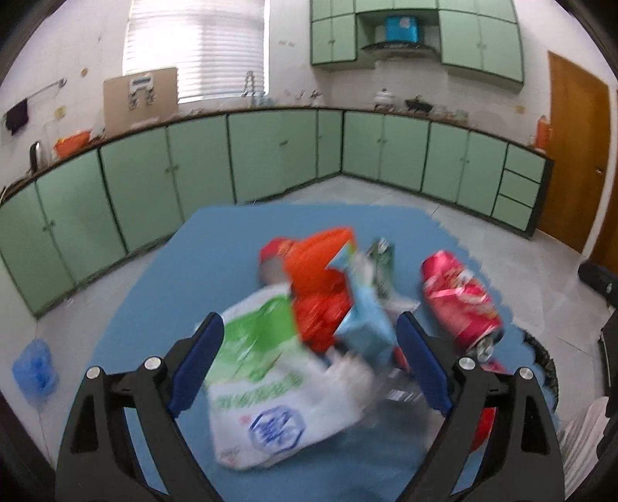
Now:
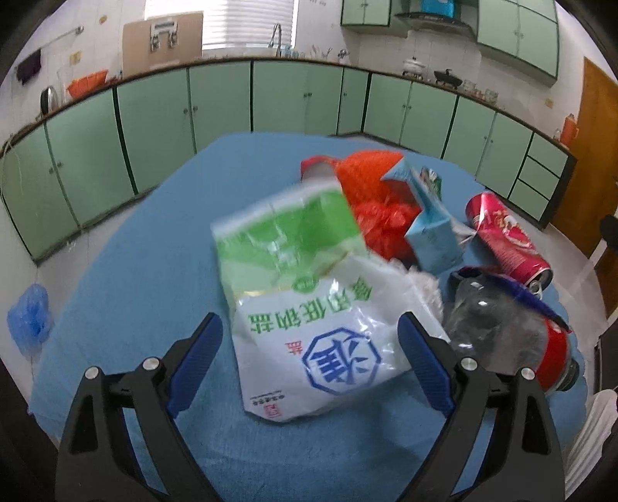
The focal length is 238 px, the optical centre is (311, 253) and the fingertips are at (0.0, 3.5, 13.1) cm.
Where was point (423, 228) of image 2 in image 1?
[349, 326]
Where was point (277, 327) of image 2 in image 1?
[235, 405]
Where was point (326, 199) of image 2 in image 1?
[273, 304]
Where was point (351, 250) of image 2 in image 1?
[287, 349]
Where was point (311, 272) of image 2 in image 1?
[260, 366]
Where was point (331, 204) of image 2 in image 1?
[276, 310]
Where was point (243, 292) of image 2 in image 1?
[213, 379]
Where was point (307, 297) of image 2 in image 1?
[256, 385]
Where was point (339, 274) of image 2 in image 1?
[280, 368]
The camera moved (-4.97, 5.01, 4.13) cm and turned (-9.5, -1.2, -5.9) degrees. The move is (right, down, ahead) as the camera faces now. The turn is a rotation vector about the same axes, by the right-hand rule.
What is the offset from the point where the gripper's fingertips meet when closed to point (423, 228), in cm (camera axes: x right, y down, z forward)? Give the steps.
Match in image 1: (349, 326)
Lens distortion: too large to triangulate
Depth ≈ 15.8 cm
Right of the camera ≈ 8.1 cm
Down from the camera ≈ -1.8 cm
Offset = (right, down, depth) - fingertips = (8.1, -1.8, 15.8) - (0.0, 3.5, 13.1) = (8.1, -5.3, 2.7) cm
Between the fingers? no
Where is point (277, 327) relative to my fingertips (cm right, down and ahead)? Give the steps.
Match in image 1: (235, 405)
Lens distortion: too large to triangulate
Depth ≈ 12.4 cm
Right of the camera ≈ -1.9 cm
Down from the camera ≈ 4.0 cm
Offset = (right, down, depth) - fingertips = (-1.9, 4.0, 12.4) - (0.0, 3.5, 13.1) = (-1.9, 0.5, -0.7) cm
Between the fingers? yes
